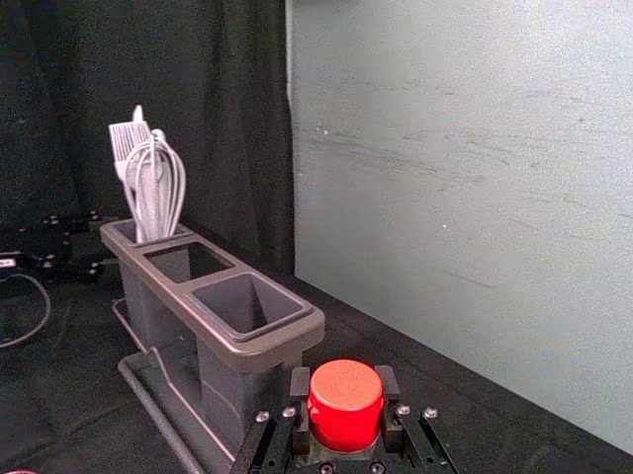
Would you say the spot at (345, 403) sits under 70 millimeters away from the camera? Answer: No.
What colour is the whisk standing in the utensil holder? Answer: White or pale grey
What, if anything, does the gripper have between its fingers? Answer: It has a red, round-topped object between its fingers.
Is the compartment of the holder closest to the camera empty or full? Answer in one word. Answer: Empty
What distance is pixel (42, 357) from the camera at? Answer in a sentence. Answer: It's about 417 millimeters away.
